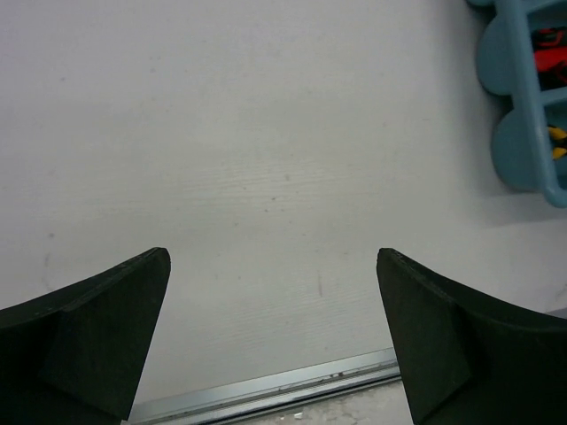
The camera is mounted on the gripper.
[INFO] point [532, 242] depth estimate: 47.2 cm
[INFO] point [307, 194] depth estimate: 38.9 cm
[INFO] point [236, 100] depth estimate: 37.6 cm
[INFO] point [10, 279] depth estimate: 30.7 cm
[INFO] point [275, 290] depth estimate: 37.1 cm
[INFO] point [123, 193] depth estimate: 33.8 cm
